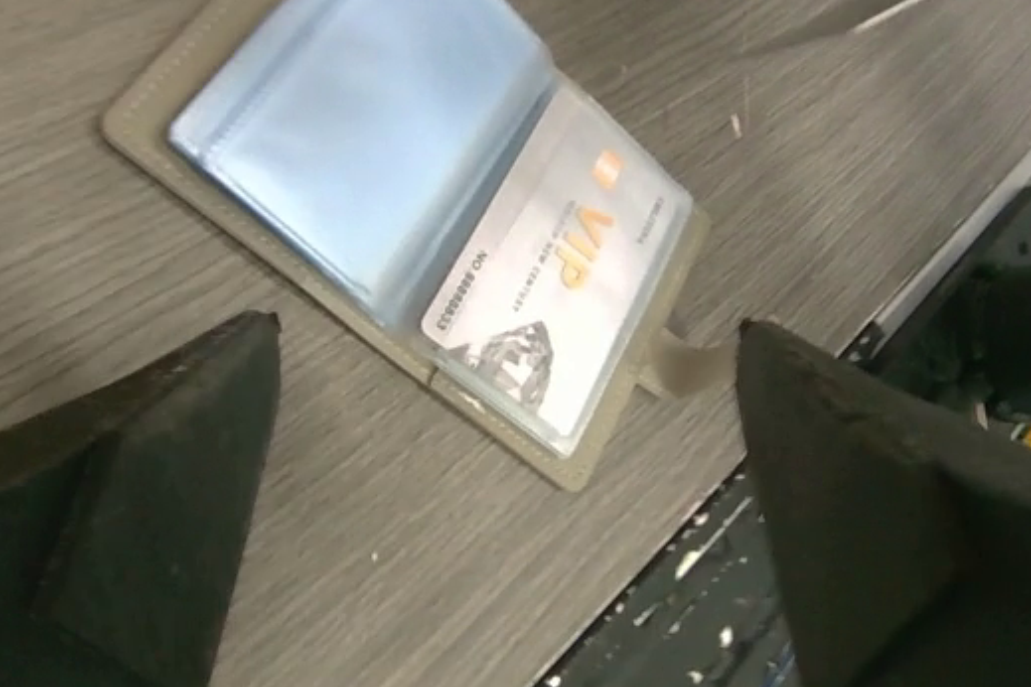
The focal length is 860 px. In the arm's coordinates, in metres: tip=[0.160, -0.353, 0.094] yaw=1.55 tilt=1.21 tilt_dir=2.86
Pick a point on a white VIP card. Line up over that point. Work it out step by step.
White VIP card: pixel (529, 322)
Where the gripper would land: (327, 375)
Offset right in the picture ~ 0.054 m
Offset up in the picture ~ 0.017 m
Picture right, in the arm's axes = (cos(yaw), sin(yaw)) = (cos(1.55), sin(1.55)) = (0.021, 1.000)
Picture up, in the arm's axes = (-sin(yaw), cos(yaw)) = (-1.000, 0.021)
Move = offset right * picture right + offset up * picture up = 0.054 * (0.021, 1.000) + 0.017 * (-1.000, 0.021) = (-0.016, 0.054) m
New position = tip + move = (0.160, -0.353) + (-0.016, 0.054) = (0.144, -0.299) m
Length of the move = sqrt((-0.016)**2 + 0.054**2) = 0.056 m
Lined up to begin with (within 0.02 m)? 0.056 >= 0.02, so no
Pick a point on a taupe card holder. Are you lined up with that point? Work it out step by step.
Taupe card holder: pixel (680, 370)
Where the gripper would land: (327, 375)
Offset right in the picture ~ 0.121 m
Offset up in the picture ~ 0.009 m
Picture right, in the arm's axes = (cos(yaw), sin(yaw)) = (cos(1.55), sin(1.55)) = (0.021, 1.000)
Picture up, in the arm's axes = (-sin(yaw), cos(yaw)) = (-1.000, 0.021)
Move = offset right * picture right + offset up * picture up = 0.121 * (0.021, 1.000) + 0.009 * (-1.000, 0.021) = (-0.006, 0.121) m
New position = tip + move = (0.160, -0.353) + (-0.006, 0.121) = (0.154, -0.232) m
Length of the move = sqrt((-0.006)**2 + 0.121**2) = 0.121 m
Lined up (within 0.02 m)? 0.121 >= 0.02, so no
